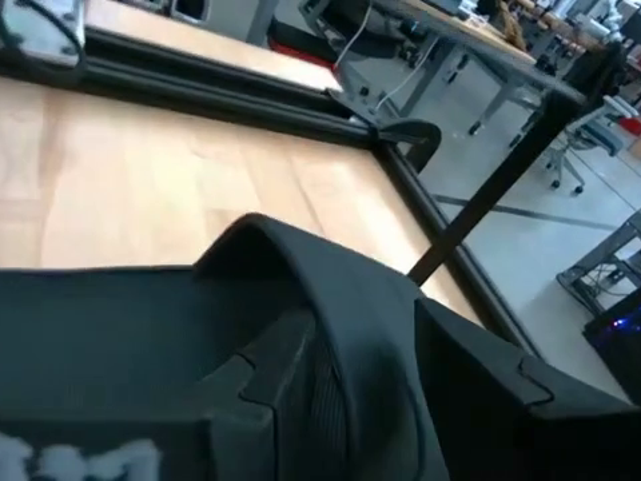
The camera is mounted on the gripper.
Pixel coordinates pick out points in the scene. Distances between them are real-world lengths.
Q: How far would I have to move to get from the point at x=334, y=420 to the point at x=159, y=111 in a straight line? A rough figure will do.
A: 321 mm
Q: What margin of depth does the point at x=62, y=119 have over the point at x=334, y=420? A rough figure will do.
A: 198 mm
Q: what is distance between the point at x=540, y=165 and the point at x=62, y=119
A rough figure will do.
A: 3949 mm
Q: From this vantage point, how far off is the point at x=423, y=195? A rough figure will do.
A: 417 mm
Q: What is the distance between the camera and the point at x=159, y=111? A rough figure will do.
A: 348 mm
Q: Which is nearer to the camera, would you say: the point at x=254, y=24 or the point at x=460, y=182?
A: the point at x=254, y=24
